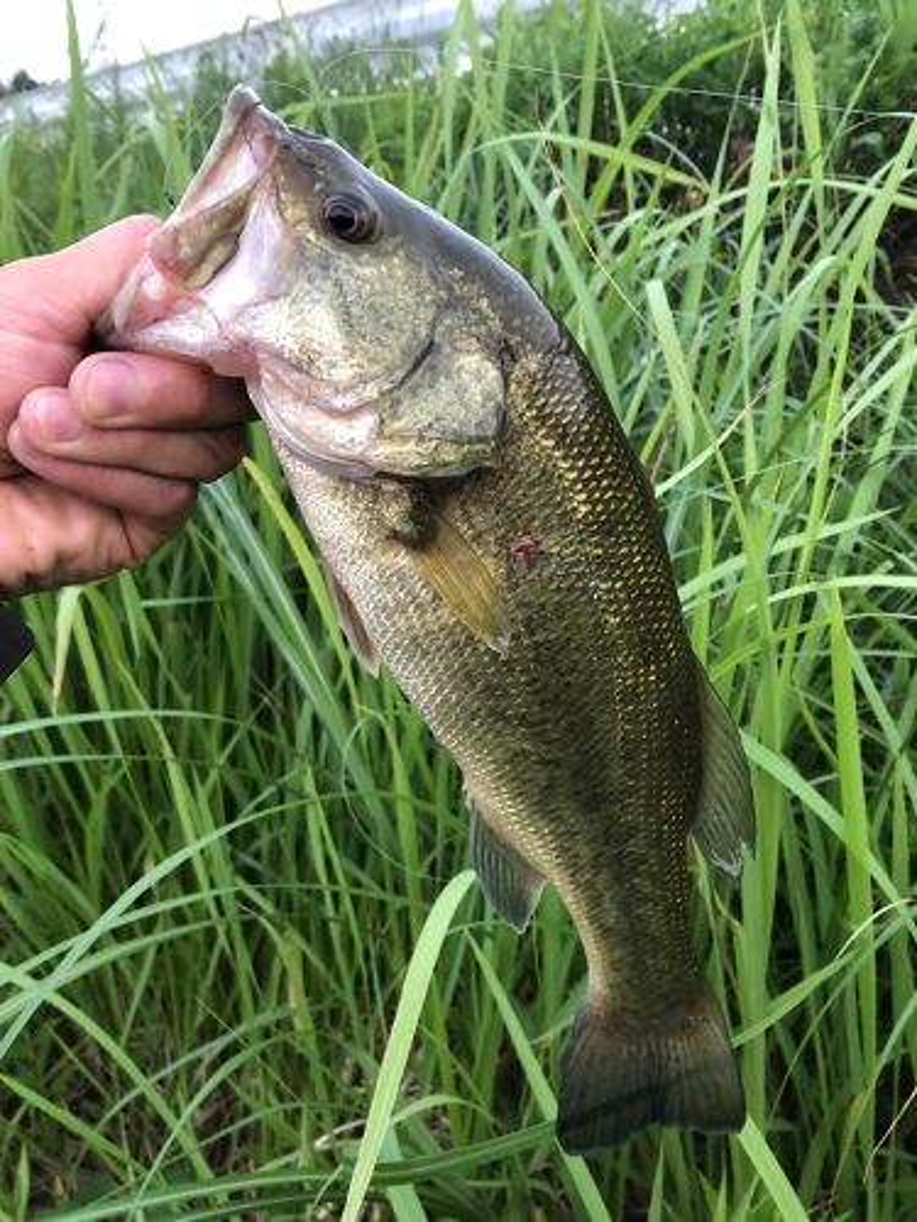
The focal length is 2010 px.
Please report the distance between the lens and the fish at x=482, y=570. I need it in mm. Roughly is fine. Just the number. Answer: 568
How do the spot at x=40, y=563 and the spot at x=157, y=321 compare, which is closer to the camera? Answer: spot at x=157, y=321
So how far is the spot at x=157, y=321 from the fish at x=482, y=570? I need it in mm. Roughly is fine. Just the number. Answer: 114
